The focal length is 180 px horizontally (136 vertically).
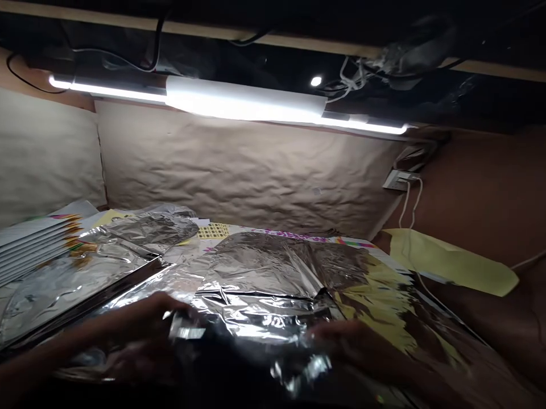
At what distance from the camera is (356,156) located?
693 millimetres

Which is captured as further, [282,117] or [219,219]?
[219,219]

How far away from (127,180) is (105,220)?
229 mm

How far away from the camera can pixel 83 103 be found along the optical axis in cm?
44.6

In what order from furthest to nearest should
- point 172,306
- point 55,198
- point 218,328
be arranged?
point 55,198 > point 218,328 > point 172,306

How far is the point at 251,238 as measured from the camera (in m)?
0.711

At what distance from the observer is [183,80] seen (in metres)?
0.368

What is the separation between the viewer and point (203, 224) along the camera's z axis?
720 mm

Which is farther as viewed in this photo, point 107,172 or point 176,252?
point 107,172

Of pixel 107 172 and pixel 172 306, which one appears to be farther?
pixel 107 172

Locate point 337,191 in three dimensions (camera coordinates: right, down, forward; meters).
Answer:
(0.243, -0.066, 0.764)

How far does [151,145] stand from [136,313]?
66.6cm

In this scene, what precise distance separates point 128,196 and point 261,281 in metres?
0.688

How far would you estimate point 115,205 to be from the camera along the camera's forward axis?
2.213ft

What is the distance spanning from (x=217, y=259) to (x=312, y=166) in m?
0.537

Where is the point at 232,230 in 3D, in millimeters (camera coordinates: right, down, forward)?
(-176, 146, 740)

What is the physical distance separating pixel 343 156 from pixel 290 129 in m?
0.222

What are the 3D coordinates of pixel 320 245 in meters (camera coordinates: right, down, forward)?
(0.186, 0.225, 0.786)

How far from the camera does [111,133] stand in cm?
55.4

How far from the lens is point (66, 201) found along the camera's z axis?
473 millimetres

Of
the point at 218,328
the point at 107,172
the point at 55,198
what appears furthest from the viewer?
the point at 107,172

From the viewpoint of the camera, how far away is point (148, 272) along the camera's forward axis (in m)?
0.397

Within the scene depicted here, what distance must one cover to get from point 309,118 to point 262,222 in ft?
1.706
